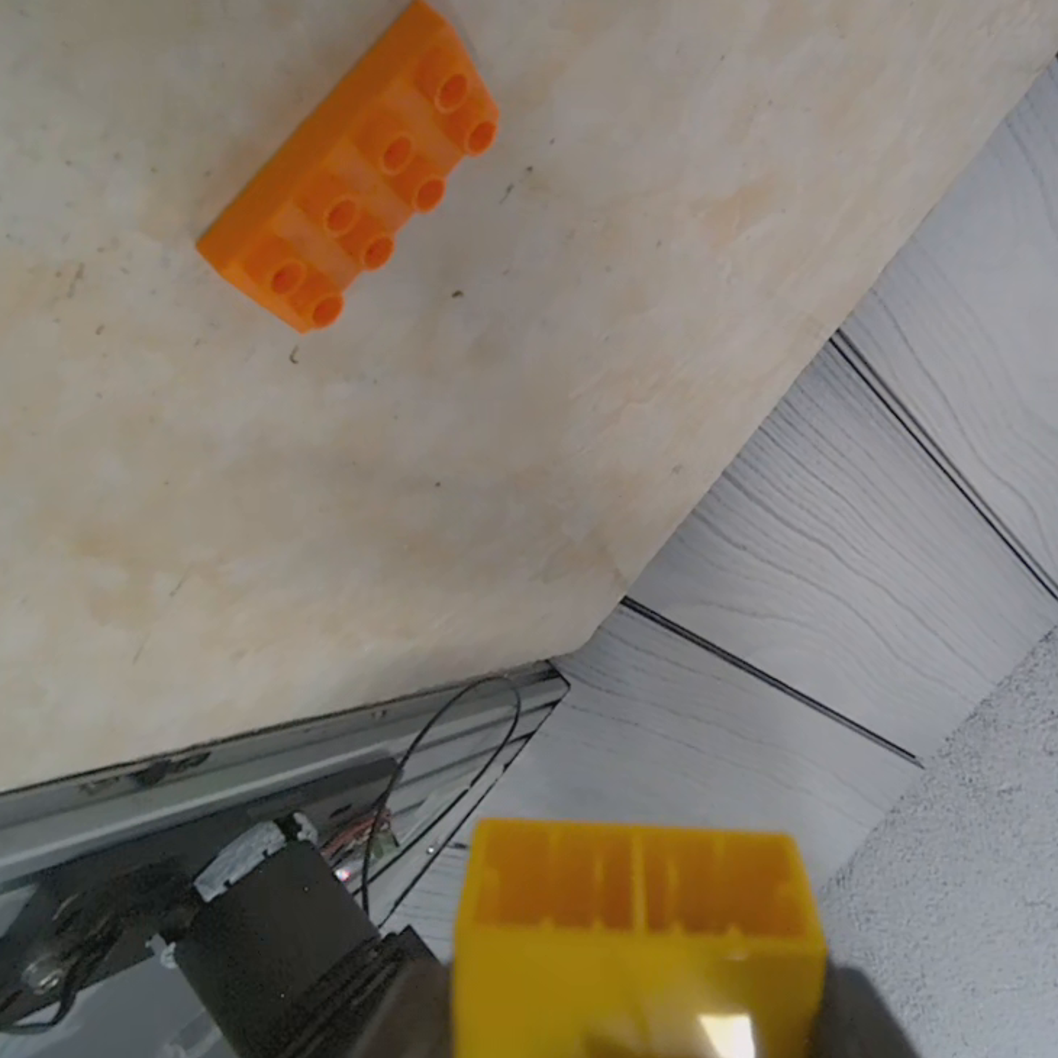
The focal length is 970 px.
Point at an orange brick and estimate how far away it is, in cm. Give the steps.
Position in the image: (363, 167)
Edge pixels: (250, 297), (467, 54)
Size in the image = √((467 − 250)² + (297 − 54)²) = 326 px
Physical size ≈ 6.3 cm
Depth = focal length × physical size ÷ size in the image = 970 × 6.3 ÷ 326 = 18.7 cm
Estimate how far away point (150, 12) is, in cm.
15.2
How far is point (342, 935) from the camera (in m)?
0.36
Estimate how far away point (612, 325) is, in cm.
37.0
